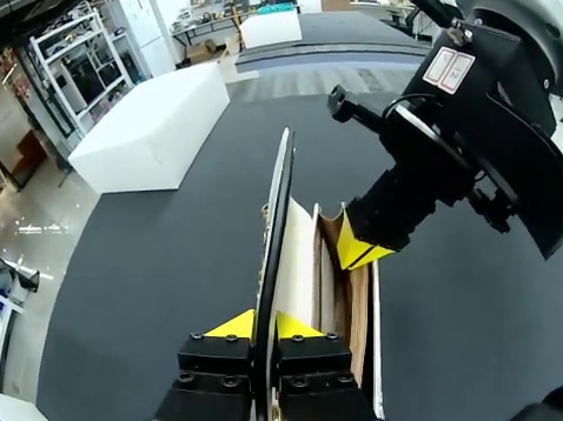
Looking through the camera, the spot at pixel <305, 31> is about 136.2cm away.
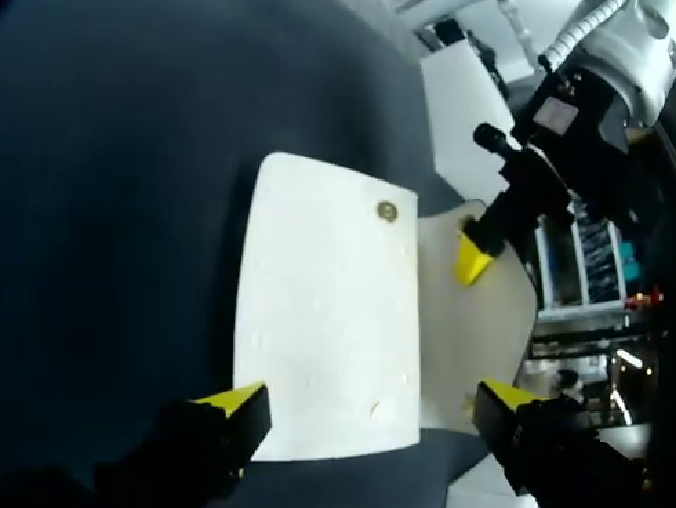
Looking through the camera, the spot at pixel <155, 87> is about 18.0cm away.
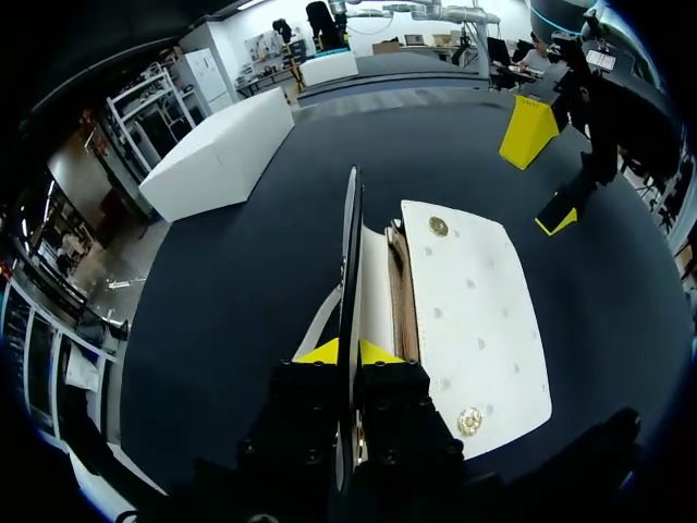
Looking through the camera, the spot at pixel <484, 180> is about 32.9cm away.
